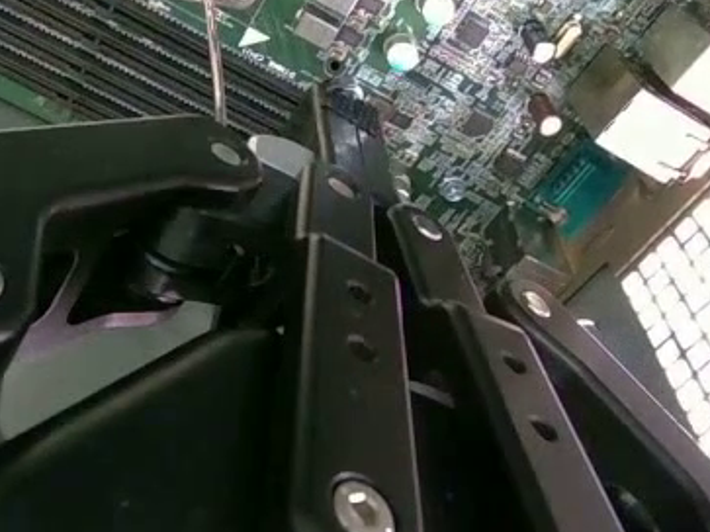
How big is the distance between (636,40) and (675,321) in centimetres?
7.3

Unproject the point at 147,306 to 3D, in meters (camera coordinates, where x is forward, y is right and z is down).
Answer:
(0.109, -0.030, 0.006)

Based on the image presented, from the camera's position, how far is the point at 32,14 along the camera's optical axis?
0.627 feet

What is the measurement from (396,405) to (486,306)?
0.158 feet

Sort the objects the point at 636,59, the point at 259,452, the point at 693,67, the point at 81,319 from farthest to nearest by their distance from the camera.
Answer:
the point at 636,59 → the point at 693,67 → the point at 81,319 → the point at 259,452

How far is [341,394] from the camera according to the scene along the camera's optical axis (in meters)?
0.08

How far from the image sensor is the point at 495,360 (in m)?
0.10

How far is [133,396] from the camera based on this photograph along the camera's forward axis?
7.3cm

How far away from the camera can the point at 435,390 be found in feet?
0.33

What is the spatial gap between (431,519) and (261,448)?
0.060 feet

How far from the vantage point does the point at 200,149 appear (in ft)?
0.36

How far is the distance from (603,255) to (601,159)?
27mm

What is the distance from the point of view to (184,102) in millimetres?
209

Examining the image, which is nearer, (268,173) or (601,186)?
(268,173)

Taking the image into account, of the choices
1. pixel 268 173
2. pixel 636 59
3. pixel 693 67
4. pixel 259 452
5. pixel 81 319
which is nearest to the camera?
pixel 259 452

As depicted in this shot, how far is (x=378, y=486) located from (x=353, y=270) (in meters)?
0.03

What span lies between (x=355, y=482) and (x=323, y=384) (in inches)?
0.45

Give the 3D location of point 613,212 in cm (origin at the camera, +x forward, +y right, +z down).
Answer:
(21.6, 6.9, -1.5)

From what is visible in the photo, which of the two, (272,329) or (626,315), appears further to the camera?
(626,315)

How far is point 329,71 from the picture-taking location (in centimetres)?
20.6

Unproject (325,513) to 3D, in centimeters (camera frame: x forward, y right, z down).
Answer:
(6.4, -0.3, 2.0)

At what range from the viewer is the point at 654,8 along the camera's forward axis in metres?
0.20

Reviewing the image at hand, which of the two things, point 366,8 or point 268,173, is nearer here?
point 268,173
